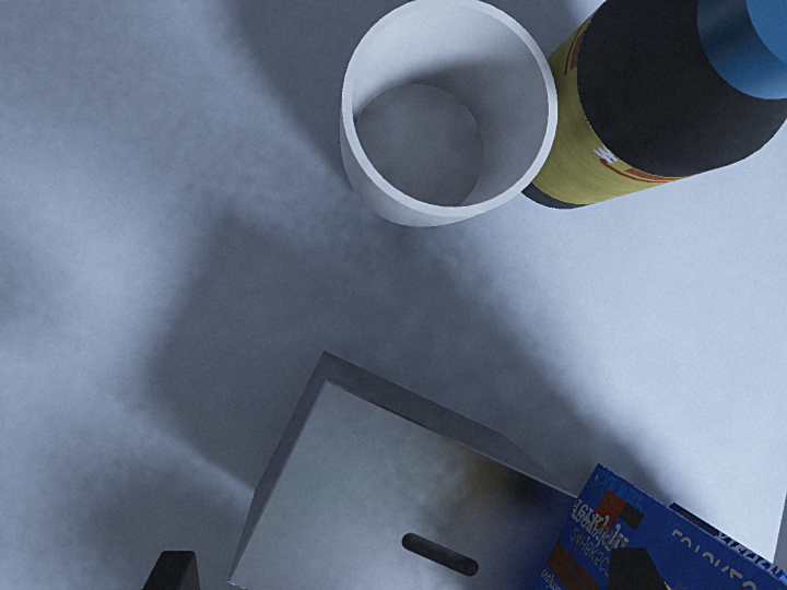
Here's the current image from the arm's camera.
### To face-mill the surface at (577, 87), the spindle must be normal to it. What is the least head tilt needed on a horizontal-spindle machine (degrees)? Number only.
1

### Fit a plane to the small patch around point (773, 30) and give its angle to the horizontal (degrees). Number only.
0

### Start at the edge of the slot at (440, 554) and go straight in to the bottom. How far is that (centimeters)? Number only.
0.6

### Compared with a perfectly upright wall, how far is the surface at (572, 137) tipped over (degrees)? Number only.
0

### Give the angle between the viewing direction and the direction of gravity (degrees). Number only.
7

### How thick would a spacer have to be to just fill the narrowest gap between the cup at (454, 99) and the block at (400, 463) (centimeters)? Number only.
4.6

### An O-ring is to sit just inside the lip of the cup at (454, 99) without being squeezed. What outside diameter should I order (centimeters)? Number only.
4.9

